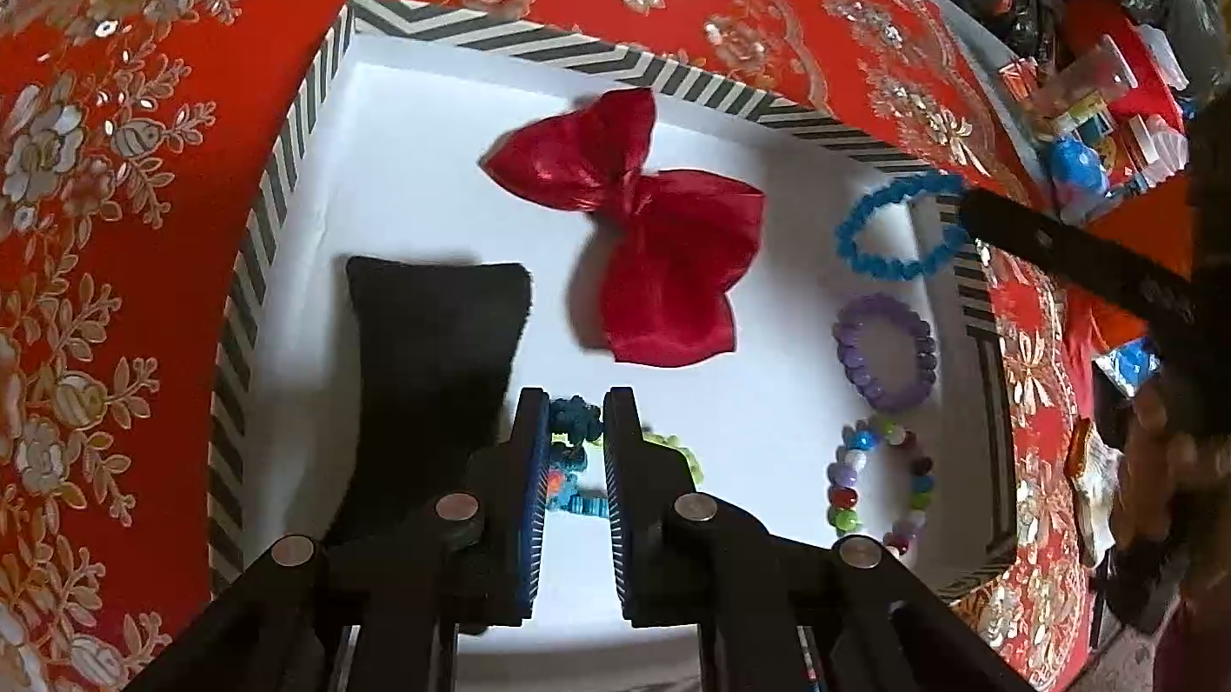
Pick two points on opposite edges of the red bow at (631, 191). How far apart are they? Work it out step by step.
Real size ≈ 10.6 cm
Opposite edges: (575, 111), (735, 341)
Size in the image = √((735 - 575)² + (341 - 111)²) = 280 px
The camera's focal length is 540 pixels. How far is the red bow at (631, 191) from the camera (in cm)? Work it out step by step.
Distance = focal length · real size / size in the image = 540 · 10.6 / 280 = 20.4 cm
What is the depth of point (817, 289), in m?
0.230
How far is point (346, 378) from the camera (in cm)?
15.2
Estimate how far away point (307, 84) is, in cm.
14.6
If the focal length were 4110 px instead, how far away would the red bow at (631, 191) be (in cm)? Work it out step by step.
Distance = focal length · real size / size in the image = 4110 · 10.6 / 280 = 155.6 cm
